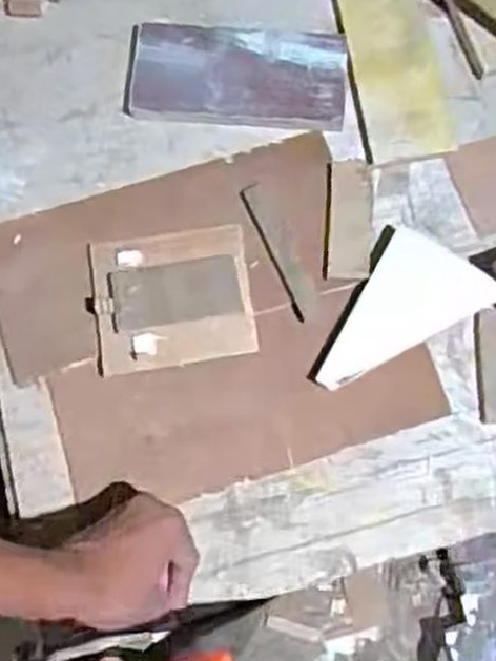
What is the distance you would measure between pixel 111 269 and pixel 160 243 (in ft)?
0.152

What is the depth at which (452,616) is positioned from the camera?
125.6 cm

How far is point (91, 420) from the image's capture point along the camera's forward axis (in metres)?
0.672

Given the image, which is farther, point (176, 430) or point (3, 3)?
point (3, 3)

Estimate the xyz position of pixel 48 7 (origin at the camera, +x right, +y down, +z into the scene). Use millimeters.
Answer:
(-190, -309, 756)

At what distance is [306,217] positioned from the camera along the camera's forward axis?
27.37 inches

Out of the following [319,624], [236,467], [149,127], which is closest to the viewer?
[236,467]

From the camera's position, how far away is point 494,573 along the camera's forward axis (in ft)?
3.946

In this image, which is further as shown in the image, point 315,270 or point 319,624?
point 319,624

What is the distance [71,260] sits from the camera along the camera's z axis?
704 mm

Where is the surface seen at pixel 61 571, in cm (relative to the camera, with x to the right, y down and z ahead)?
(-11.6, 15.0, 51.8)

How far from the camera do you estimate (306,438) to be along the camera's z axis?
2.159ft

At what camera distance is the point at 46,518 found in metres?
0.662

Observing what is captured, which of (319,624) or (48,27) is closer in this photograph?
(48,27)

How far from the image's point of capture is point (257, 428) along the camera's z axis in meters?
0.659

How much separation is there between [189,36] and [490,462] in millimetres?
468

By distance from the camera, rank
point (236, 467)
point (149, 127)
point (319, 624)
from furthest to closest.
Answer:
point (319, 624) > point (149, 127) > point (236, 467)

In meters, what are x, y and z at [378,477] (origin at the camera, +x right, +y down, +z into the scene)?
(0.109, 0.121, 0.659)

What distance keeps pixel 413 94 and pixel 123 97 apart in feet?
0.888

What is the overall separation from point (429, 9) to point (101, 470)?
1.736 ft

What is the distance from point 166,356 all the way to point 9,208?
0.667 ft

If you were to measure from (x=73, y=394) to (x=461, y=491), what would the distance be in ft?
1.090

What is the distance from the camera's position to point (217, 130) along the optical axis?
0.722 m
